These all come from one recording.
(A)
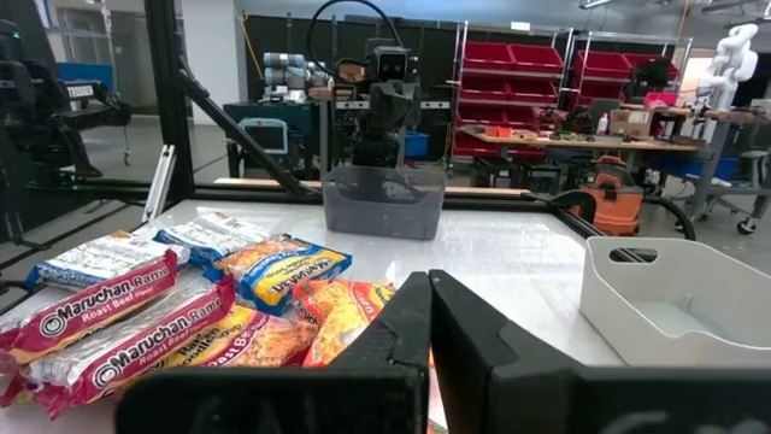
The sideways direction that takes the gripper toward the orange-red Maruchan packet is left.
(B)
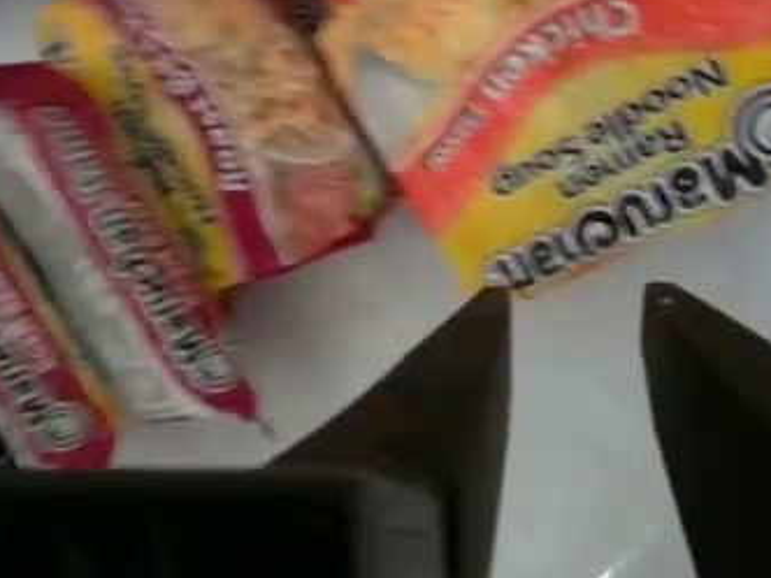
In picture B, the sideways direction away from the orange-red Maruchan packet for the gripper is left.
